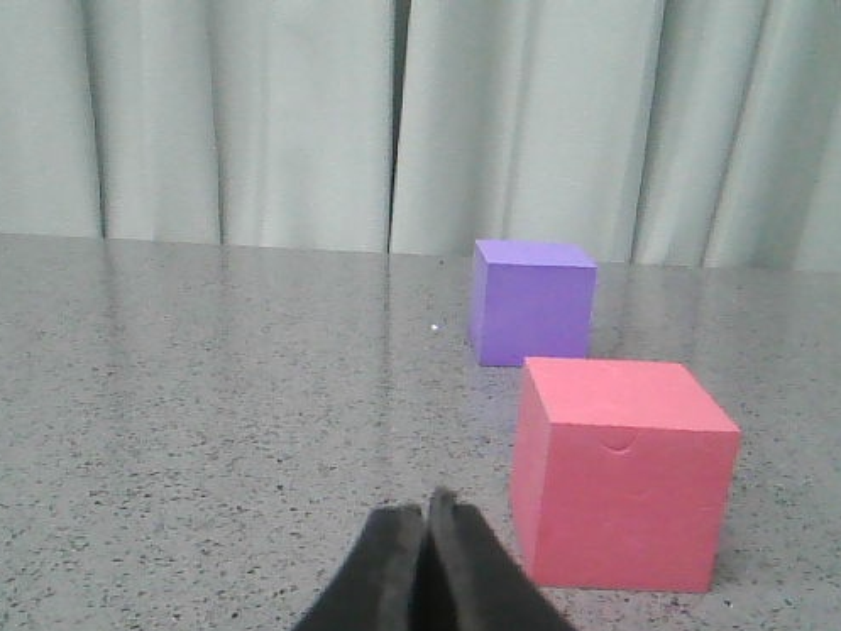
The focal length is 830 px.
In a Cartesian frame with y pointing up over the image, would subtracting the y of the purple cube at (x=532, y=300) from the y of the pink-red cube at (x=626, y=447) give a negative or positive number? Negative.
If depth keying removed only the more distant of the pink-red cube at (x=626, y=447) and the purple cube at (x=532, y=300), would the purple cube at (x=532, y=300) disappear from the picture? Yes.
